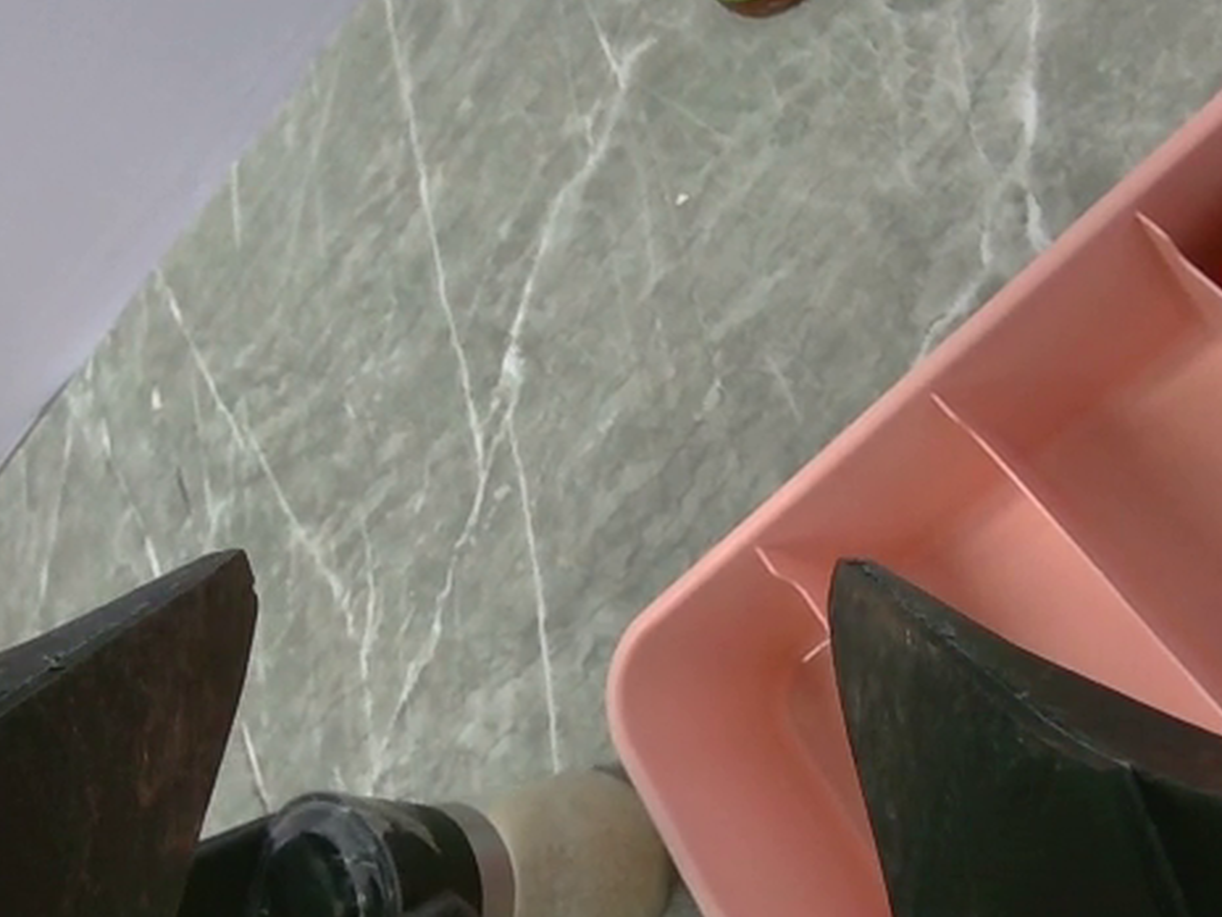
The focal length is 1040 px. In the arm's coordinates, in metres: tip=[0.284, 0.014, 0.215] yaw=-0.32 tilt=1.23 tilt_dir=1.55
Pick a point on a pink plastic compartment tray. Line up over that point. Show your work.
Pink plastic compartment tray: pixel (1110, 471)
Where the gripper would land: (1008, 652)
Error right in the picture ~ 0.034 m
Error up in the picture ~ 0.048 m
Picture right, in the arm's axes = (cos(yaw), sin(yaw)) = (cos(-0.32), sin(-0.32)) = (0.949, -0.315)
Picture up, in the arm's axes = (-sin(yaw), cos(yaw)) = (0.315, 0.949)
Move = error right * picture right + error up * picture up = 0.034 * (0.949, -0.315) + 0.048 * (0.315, 0.949) = (0.047, 0.035) m
New position = tip + move = (0.284, 0.014) + (0.047, 0.035) = (0.331, 0.049) m
Length of the move = sqrt(0.047**2 + 0.035**2) = 0.059 m
Lined up already (within 0.02 m)? 0.059 >= 0.02, so no
